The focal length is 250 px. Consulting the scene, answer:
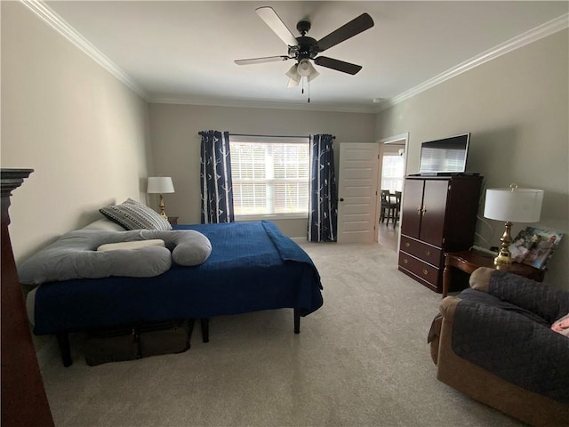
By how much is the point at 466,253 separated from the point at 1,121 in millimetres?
3865

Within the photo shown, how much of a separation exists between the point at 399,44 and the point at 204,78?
2.30 meters

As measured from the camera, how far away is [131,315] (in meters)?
1.64

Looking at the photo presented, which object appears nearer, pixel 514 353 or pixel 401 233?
pixel 514 353

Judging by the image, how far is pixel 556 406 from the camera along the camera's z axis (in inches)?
46.2

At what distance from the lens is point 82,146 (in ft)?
7.42

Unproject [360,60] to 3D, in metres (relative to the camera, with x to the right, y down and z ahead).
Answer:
(0.83, -1.67, 2.69)

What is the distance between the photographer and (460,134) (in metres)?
2.86

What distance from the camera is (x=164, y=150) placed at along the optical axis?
4121 mm

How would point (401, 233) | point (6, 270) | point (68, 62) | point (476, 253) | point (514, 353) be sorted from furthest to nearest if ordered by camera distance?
1. point (401, 233)
2. point (476, 253)
3. point (68, 62)
4. point (514, 353)
5. point (6, 270)

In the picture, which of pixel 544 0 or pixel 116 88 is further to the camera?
pixel 116 88

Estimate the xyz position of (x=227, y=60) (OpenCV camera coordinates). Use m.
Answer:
(-0.63, -1.66, 2.68)

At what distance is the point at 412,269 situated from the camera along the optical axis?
3152 mm

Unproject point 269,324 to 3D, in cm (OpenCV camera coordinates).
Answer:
(-13, 98, 218)

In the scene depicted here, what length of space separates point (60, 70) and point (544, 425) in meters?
3.88

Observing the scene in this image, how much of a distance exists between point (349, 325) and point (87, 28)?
11.1ft

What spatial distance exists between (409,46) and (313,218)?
296cm

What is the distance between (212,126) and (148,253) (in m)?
3.07

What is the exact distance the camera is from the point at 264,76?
312cm

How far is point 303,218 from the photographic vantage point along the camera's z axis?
15.9 ft

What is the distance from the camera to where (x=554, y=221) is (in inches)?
82.5

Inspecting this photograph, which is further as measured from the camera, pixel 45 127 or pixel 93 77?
pixel 93 77

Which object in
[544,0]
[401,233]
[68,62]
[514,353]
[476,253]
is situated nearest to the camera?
[514,353]
